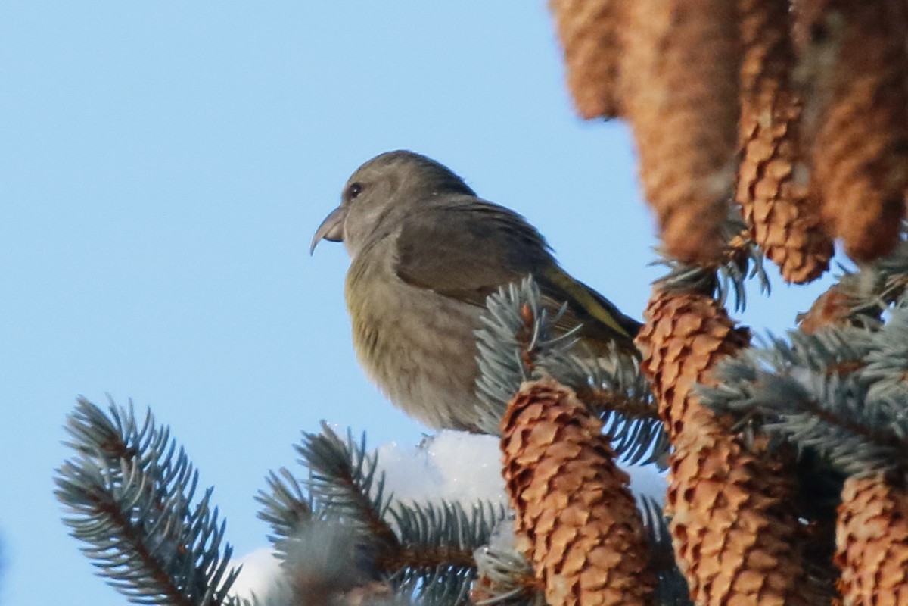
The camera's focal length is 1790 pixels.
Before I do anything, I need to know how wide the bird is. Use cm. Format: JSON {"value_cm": 7.7}
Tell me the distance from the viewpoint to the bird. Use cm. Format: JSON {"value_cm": 63.1}
